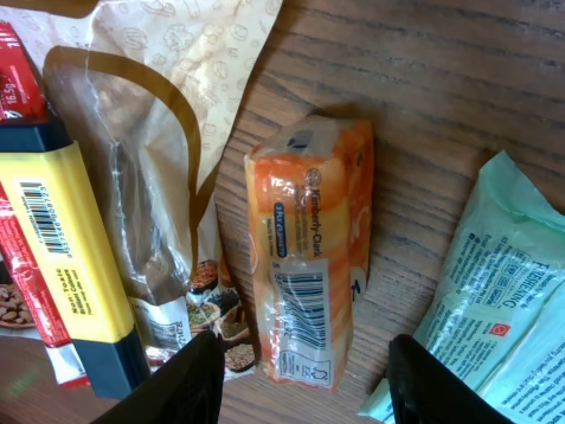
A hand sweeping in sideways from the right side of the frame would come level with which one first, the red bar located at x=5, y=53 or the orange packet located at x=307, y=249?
the orange packet
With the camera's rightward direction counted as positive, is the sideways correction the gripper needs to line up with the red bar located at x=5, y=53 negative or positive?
negative
